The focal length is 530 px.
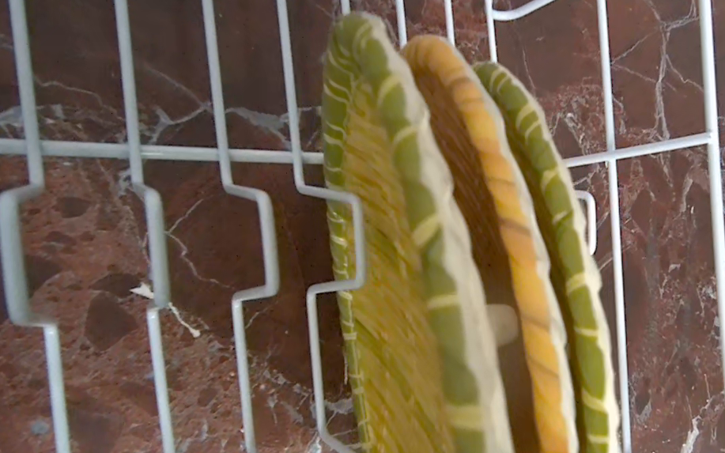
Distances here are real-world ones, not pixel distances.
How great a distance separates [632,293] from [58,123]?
1.016ft

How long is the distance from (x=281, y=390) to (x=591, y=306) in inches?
6.80

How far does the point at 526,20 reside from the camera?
30.9 centimetres

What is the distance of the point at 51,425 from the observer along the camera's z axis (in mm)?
211

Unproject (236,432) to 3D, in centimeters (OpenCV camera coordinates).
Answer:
(-4.7, 7.8, 23.1)

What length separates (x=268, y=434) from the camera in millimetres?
236

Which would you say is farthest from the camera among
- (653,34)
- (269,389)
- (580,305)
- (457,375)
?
(653,34)

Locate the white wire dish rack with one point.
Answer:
[714, 152]

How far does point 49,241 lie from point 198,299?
48 millimetres

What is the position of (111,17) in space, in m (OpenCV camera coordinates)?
(-0.083, -0.068, 0.230)

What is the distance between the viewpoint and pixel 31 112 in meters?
0.22

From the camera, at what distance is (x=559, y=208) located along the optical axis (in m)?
0.10

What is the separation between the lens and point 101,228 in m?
0.22

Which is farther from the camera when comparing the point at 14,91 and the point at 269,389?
the point at 269,389

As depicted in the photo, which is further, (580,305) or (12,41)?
(12,41)

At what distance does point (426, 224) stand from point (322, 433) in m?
0.20

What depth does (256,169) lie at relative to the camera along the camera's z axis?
0.24m

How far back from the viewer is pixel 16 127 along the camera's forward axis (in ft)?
0.71

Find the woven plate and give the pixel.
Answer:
(385,309)
